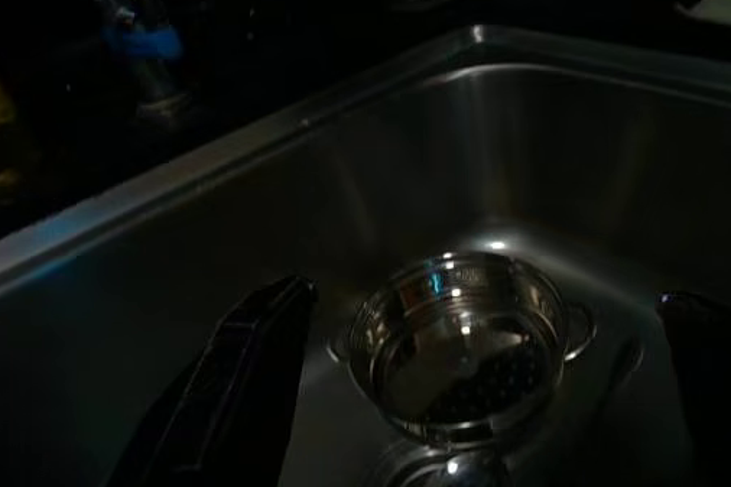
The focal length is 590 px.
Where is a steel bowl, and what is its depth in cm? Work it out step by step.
Pixel: (457, 348)
Edge pixels: (395, 426), (528, 264)
Span in the image = sqrt((528 - 395)^2 + (426 - 264)^2) = 210 px
Real span: about 16.6 cm
Depth = focal length * real span / span in the image = 590 * 16.6 / 210 = 46.6 cm
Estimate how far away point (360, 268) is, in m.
0.470
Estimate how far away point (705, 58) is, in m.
0.391
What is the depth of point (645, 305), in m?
0.484
